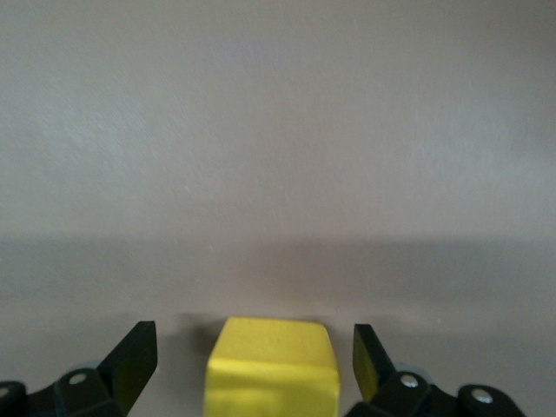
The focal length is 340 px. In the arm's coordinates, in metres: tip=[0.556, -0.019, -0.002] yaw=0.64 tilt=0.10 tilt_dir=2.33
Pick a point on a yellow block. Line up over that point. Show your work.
Yellow block: pixel (271, 368)
Going straight down, the gripper lands at: (258, 332)
Offset right in the image ≈ 0.008 m
Offset up in the image ≈ 0.002 m
Image right, in the arm's axes = (cos(yaw), sin(yaw)) = (cos(0.64), sin(0.64)) = (0.802, 0.597)
Image up, in the arm's axes = (-sin(yaw), cos(yaw)) = (-0.597, 0.802)
Move = offset right × image right + offset up × image up = 0.008 × (0.802, 0.597) + 0.002 × (-0.597, 0.802) = (0.005, 0.006) m
New position = tip + move = (0.556, -0.019) + (0.005, 0.006) = (0.561, -0.013) m
Distance to move = √(0.005² + 0.006²) = 0.008 m
Lined up before moving (within 0.02 m)? 0.008 < 0.02, so yes
